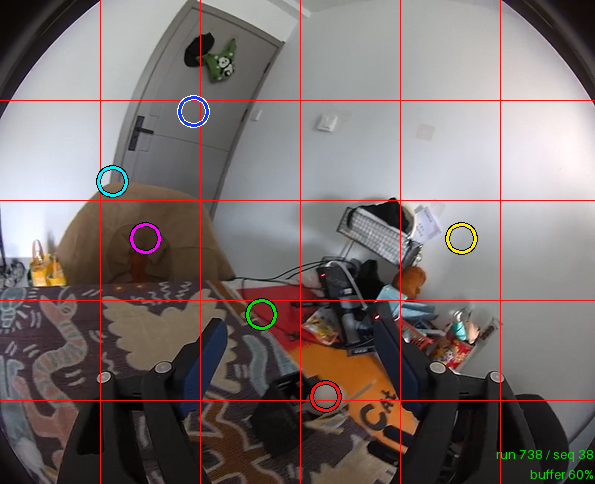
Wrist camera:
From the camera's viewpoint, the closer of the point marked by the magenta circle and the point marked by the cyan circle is the point marked by the magenta circle.
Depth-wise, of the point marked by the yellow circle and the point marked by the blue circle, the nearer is the point marked by the yellow circle.
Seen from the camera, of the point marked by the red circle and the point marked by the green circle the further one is the point marked by the green circle.
